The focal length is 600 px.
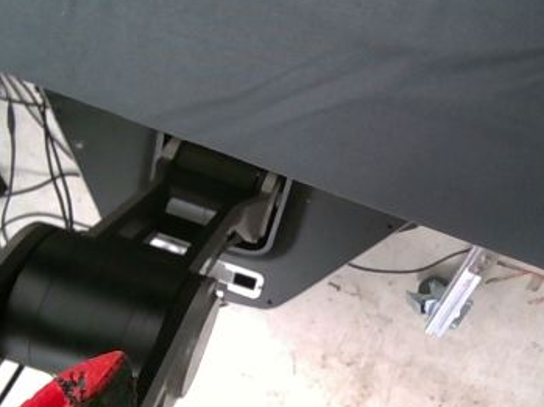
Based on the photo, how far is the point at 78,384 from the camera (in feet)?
0.285

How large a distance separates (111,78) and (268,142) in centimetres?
6.4

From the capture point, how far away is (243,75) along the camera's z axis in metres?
0.218

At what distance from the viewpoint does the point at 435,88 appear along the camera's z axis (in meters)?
0.203

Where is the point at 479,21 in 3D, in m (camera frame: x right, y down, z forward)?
(0.068, -0.060, 0.189)

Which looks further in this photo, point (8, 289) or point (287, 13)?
point (8, 289)

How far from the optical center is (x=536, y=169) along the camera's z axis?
8.19 inches

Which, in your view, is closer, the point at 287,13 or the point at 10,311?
the point at 287,13

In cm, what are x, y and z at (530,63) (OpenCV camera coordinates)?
(8.7, -4.8, 19.1)

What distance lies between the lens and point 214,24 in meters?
0.214

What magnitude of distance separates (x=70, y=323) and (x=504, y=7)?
0.317 m

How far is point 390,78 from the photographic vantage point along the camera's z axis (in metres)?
0.205

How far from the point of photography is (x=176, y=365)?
34.1cm

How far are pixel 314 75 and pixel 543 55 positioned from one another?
7.9 centimetres

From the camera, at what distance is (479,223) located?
22.4 centimetres

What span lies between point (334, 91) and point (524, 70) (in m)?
0.066

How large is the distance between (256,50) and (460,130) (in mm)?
77

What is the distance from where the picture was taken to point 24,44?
0.764 feet

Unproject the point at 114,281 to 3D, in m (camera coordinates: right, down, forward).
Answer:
(-0.071, 0.036, 0.292)

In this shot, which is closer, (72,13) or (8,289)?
(72,13)

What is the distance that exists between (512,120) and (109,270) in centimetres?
18.4

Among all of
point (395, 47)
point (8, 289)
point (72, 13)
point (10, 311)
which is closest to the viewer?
point (395, 47)

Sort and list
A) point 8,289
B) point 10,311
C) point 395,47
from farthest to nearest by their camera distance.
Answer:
point 10,311 → point 8,289 → point 395,47
